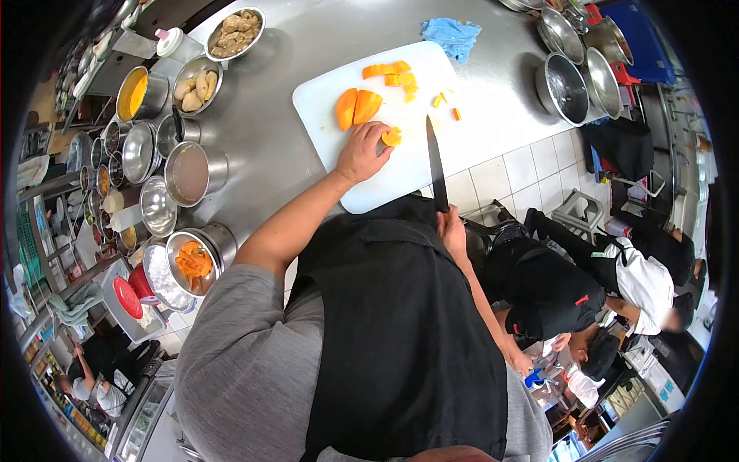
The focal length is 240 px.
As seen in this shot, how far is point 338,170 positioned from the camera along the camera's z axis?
46.7cm

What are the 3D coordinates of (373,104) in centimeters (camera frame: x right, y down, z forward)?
(2.1, -27.5, 44.0)

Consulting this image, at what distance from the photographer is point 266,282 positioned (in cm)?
28.2

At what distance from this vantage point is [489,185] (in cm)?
130.6

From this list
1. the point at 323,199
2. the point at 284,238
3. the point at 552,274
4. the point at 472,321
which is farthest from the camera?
the point at 552,274

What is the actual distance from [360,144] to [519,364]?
3.352 feet

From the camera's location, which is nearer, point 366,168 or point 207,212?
point 366,168

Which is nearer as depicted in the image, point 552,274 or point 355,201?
point 355,201

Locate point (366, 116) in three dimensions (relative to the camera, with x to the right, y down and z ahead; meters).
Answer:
(0.005, -0.258, 0.462)

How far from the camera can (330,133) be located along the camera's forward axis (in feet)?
1.584

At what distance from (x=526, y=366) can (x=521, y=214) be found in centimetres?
99.9

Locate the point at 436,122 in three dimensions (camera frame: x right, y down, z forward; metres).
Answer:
(0.170, -0.267, 0.489)

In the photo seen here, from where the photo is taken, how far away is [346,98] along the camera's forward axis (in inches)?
17.61

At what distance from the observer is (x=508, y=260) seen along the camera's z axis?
89.6cm

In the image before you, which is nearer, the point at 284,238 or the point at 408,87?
the point at 284,238

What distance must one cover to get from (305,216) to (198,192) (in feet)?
0.924

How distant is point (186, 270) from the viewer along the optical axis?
0.453m

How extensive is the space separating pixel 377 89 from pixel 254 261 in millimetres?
439

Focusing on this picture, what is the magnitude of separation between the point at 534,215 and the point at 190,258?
1.798 m

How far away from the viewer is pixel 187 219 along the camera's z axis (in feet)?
1.761

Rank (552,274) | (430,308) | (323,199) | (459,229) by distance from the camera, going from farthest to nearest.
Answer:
(552,274), (459,229), (323,199), (430,308)

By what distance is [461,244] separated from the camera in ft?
1.720

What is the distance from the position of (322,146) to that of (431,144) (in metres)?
0.239
